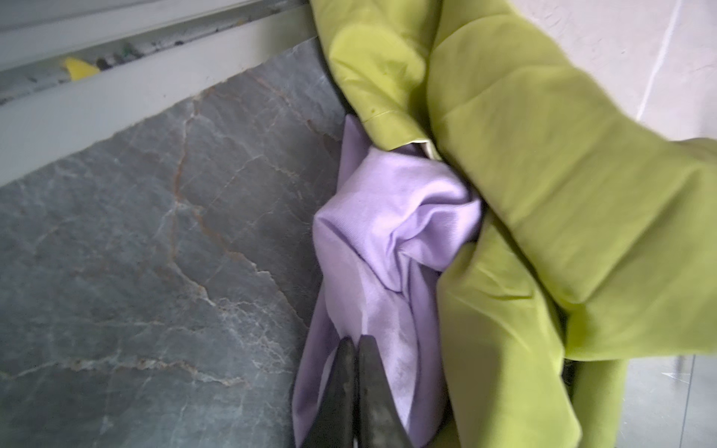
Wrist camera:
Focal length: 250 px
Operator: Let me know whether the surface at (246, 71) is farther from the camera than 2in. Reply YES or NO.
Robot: YES
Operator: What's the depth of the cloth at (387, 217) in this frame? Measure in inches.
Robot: 4.8in
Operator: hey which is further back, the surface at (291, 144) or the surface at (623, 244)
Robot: the surface at (291, 144)
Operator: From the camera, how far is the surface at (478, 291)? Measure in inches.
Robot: 4.6in
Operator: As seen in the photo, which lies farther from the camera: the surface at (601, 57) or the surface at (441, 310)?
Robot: the surface at (601, 57)
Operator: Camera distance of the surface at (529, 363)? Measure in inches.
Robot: 4.0in
